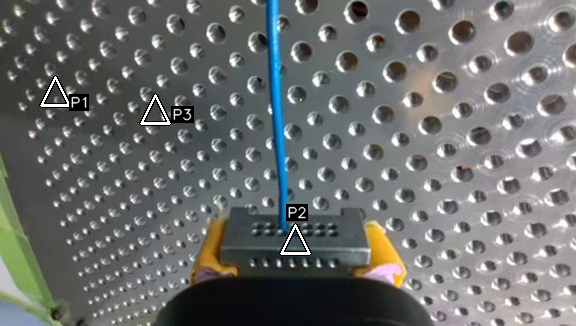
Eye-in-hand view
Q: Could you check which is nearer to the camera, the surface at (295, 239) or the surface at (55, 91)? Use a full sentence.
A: Depth-wise, of the surface at (295, 239) and the surface at (55, 91), the nearer is the surface at (295, 239).
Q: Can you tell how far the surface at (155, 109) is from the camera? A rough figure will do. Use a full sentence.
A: Relative to the camera, the surface at (155, 109) sits at a depth of 220 millimetres.
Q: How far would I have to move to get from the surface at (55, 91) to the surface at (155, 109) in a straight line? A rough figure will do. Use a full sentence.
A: The distance of the surface at (55, 91) from the surface at (155, 109) is about 66 millimetres.
